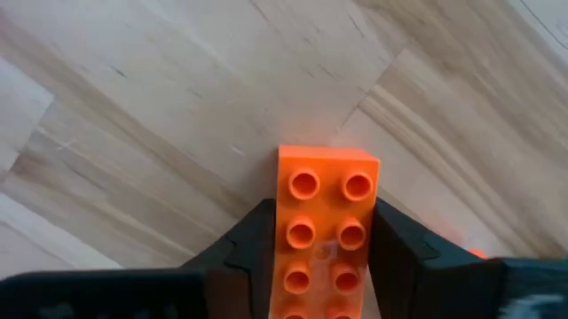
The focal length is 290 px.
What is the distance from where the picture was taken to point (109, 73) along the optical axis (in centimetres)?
10.0

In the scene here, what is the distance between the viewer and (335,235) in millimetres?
93

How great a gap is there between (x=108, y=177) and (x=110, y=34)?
5.2cm

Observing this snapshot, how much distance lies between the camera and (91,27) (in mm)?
97

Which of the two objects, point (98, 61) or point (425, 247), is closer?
point (425, 247)

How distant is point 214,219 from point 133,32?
0.240 ft

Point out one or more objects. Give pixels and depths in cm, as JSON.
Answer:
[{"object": "red-orange block", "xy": [324, 235], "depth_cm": 9.3}]

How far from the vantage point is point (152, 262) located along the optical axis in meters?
0.116

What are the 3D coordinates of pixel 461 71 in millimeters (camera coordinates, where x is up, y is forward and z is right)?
(33, 105, 64)

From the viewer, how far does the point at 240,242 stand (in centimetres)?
7.1

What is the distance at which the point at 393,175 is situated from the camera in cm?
11.3

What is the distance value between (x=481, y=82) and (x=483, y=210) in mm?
52

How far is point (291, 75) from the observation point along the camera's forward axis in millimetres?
103

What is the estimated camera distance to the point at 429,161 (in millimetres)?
112

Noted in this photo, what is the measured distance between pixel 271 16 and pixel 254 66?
0.018 meters

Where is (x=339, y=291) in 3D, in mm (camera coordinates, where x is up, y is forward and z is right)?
(-42, 92, 16)

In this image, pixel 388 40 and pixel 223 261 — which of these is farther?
pixel 388 40

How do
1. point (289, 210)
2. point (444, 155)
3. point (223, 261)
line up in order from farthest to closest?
point (444, 155) → point (289, 210) → point (223, 261)
